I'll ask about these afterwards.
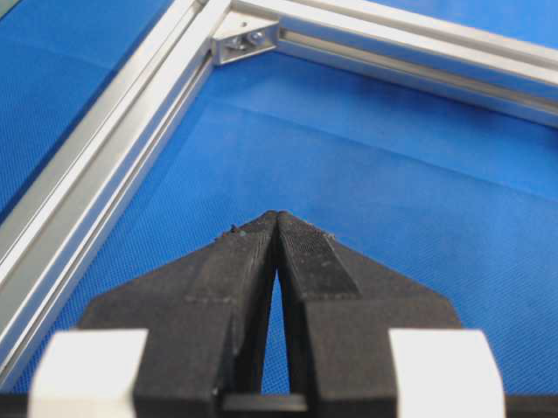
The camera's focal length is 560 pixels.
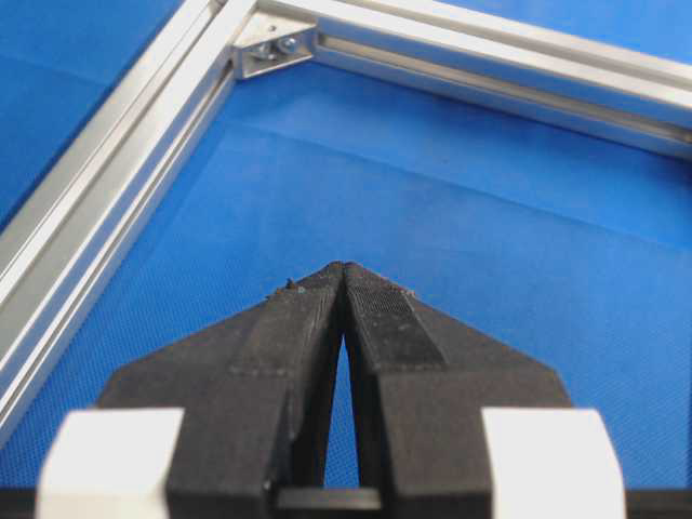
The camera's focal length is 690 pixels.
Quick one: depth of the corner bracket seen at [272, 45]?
295 mm
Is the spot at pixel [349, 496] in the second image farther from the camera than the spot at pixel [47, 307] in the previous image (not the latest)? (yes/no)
no
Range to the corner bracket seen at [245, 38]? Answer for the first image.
299 mm
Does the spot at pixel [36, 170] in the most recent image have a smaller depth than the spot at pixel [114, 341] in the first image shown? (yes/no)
no
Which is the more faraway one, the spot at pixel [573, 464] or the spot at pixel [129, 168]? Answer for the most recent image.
the spot at pixel [129, 168]
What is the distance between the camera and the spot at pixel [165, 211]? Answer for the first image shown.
252 mm
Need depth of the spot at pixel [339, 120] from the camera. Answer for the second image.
294 mm
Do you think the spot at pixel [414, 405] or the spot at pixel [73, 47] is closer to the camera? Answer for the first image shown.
the spot at pixel [414, 405]
